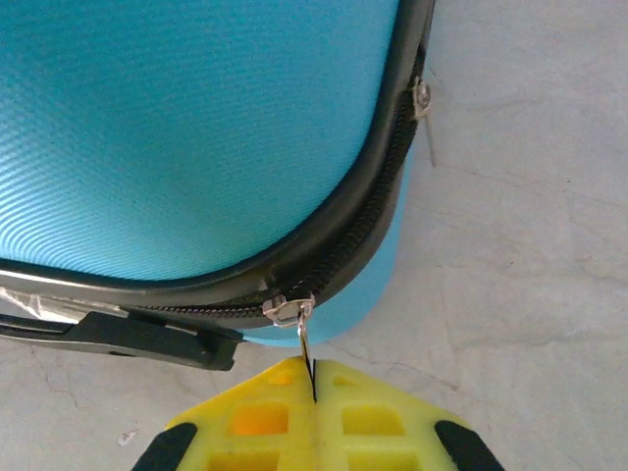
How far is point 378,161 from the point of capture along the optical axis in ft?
0.320

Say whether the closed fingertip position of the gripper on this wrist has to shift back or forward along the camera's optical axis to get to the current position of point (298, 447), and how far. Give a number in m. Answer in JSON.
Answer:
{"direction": "back", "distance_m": 0.036}

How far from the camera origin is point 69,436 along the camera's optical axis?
19.8cm

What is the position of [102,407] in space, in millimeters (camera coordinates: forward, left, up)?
(201, 109, -90)

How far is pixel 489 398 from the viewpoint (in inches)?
6.35

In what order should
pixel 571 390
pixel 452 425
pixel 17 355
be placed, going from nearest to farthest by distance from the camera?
pixel 452 425, pixel 571 390, pixel 17 355

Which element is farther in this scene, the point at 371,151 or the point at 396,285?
the point at 396,285

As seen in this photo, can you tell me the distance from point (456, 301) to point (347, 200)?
0.117m

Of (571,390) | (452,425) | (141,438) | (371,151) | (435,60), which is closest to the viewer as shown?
(452,425)

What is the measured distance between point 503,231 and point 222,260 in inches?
6.37

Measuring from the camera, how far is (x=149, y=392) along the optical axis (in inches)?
7.81

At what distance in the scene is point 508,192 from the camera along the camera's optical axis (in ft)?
0.669

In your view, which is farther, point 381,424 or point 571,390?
point 571,390

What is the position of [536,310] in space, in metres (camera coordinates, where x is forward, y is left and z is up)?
(0.173, -0.103, -0.033)

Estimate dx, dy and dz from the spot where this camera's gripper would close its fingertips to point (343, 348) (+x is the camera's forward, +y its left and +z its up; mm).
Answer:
(93, -15, -19)

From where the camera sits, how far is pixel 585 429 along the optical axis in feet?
0.488

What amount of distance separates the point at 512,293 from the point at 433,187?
7.0 cm

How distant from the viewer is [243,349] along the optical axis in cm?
19.8

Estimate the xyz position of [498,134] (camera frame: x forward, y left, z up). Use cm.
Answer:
(22.3, -11.0, 5.9)

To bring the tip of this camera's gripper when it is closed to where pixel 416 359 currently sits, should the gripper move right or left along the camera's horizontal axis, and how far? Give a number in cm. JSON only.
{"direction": "right", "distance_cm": 4.7}

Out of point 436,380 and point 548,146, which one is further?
point 548,146

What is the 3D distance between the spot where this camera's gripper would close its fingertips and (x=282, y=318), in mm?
17

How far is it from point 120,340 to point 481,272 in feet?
0.522

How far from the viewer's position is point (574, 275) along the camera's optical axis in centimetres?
17.6

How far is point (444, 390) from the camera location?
167 millimetres

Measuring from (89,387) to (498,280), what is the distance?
221mm
